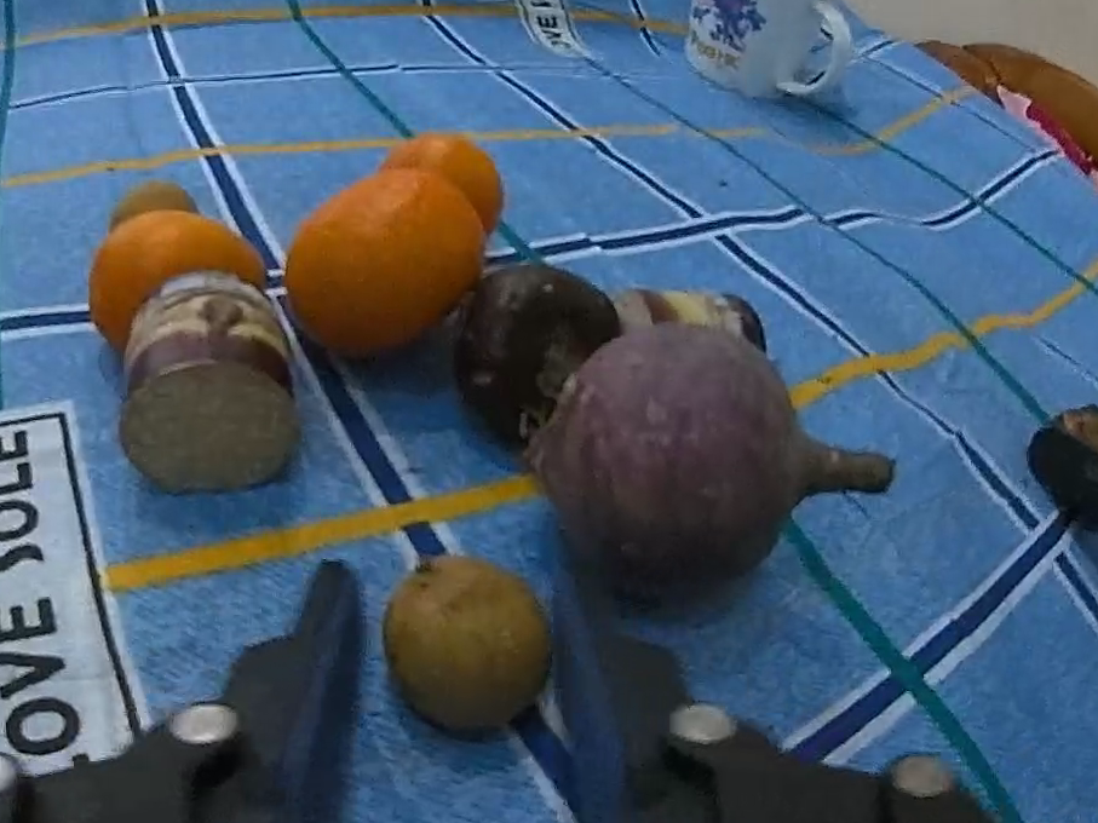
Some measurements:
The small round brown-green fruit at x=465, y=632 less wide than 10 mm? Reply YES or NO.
NO.

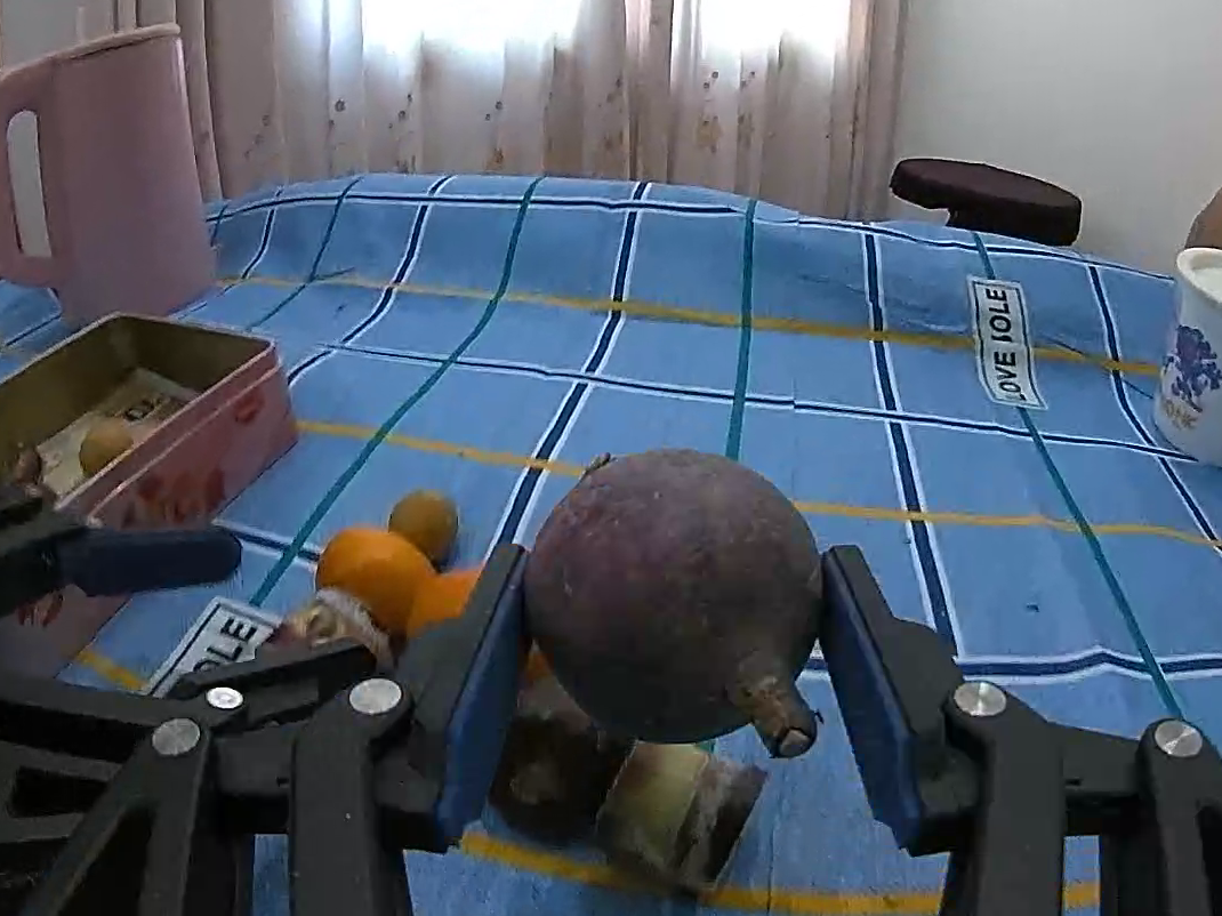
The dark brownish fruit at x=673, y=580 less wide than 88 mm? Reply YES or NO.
YES.

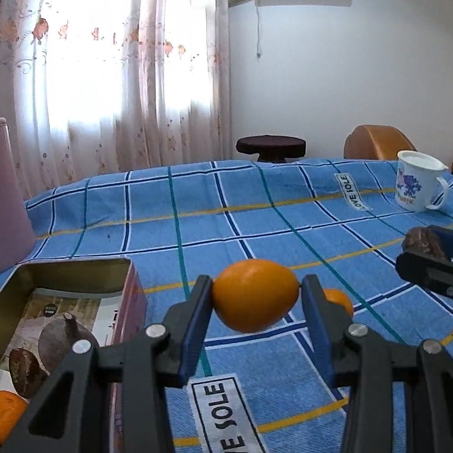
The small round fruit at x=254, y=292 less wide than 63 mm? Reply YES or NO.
YES.

